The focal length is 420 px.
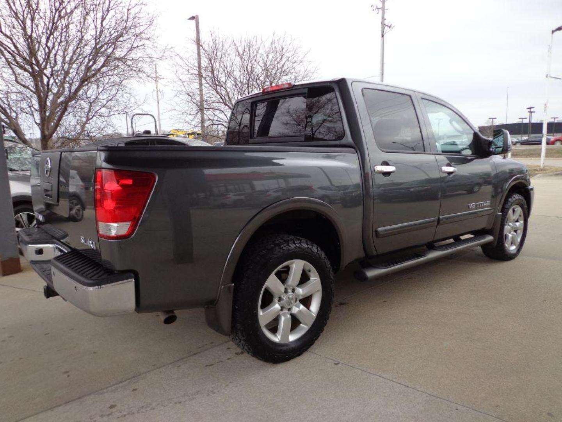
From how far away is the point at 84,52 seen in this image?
25.9ft

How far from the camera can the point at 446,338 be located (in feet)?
9.83

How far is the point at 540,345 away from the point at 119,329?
3.07 m

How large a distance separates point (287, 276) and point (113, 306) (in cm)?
114

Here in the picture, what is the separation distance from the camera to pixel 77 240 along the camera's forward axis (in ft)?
8.29

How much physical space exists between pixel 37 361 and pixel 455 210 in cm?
361

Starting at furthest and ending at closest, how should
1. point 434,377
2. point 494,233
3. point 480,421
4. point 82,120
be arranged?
1. point 82,120
2. point 494,233
3. point 434,377
4. point 480,421

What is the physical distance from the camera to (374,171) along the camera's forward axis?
3.16 m

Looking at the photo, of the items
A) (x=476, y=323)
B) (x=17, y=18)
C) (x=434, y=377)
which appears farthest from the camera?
(x=17, y=18)

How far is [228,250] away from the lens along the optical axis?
2.38 m

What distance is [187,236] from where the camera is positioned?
2225 mm

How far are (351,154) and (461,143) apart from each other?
1.74m

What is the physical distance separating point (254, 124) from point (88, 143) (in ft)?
20.6

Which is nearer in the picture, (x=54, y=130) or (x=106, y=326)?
(x=106, y=326)

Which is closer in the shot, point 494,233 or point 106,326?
point 106,326

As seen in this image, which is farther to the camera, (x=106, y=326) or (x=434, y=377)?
(x=106, y=326)

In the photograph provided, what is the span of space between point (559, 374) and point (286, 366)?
1.64 m

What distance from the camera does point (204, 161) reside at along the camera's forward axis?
2264 millimetres

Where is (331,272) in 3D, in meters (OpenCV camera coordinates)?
(0.35, 0.42, 2.89)

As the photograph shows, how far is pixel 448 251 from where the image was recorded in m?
3.90

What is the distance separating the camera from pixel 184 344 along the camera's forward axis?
3.02m

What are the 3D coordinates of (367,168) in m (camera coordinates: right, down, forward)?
(0.65, -0.31, 3.12)

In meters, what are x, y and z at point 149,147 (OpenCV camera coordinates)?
(-0.66, -0.32, 2.11)
